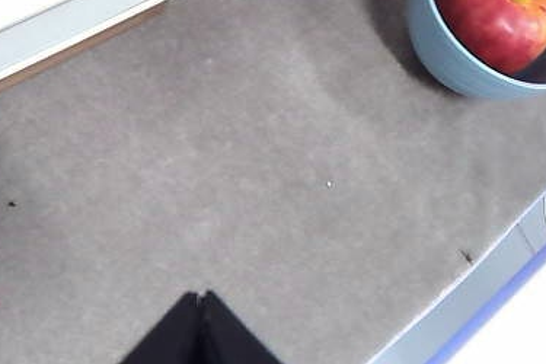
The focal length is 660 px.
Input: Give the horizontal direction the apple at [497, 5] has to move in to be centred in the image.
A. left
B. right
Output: A.
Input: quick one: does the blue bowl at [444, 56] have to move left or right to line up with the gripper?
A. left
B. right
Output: A.
